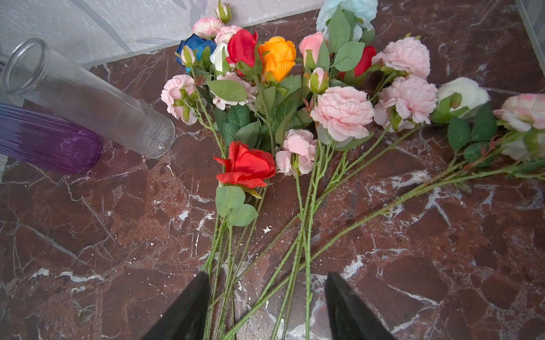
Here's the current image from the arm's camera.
> Splitting the image with a vertical line between the red rose @ (x=250, y=167) and the pink bloom @ (x=343, y=111), is the red rose @ (x=250, y=167) in the left or right part?
left
> Would nudging the pink bloom @ (x=343, y=111) a little to the right in the camera's view make the gap between the pink bloom @ (x=343, y=111) and the gripper larger or smaller?
larger
> Turn the image a quarter turn anticlockwise: which of the red bloom @ (x=241, y=46) or the pink bloom @ (x=343, y=111) is then nearer the right-hand edge?
the pink bloom
> Ranking the objects by how close they appear to the image's bottom edge, closest first, does the red bloom @ (x=241, y=46) rank above the red rose @ (x=250, y=167)?
no
